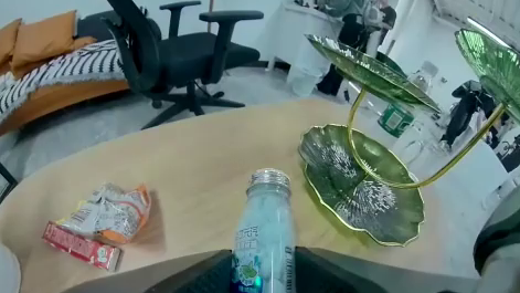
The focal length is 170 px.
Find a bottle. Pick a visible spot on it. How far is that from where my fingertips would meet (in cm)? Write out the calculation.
Where the fingertips would meet: at (274, 242), depth: about 11.0 cm
Bottle: at (263, 249), depth: about 8.9 cm
Forward = object depth - fingertip depth = 8.9 - 11.0 = -2.1 cm
Right of the fingertips: about -0.8 cm
Down from the fingertips: about -0.6 cm
Straight-line distance = sqrt(forward^2 + right^2 + down^2) = sqrt((-2.1)^2 + (-0.8)^2 + (-0.6)^2) = 2.3 cm
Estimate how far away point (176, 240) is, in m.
0.163
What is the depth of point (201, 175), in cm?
22.5
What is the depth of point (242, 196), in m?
0.218
